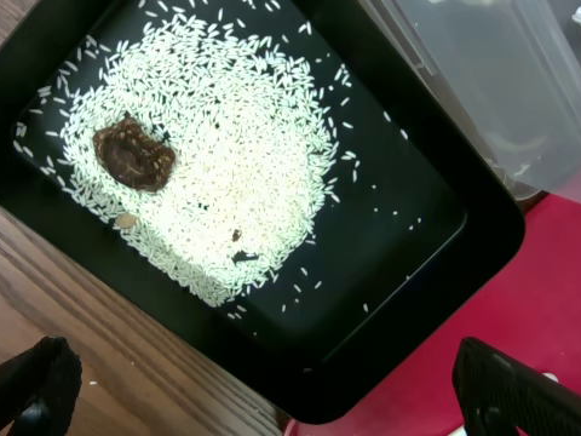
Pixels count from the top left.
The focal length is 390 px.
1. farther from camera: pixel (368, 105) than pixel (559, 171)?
yes
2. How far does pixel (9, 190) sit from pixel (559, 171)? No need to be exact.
roughly 277 mm
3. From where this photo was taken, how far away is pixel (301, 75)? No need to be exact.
roughly 226 mm
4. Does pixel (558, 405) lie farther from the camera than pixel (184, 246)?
no
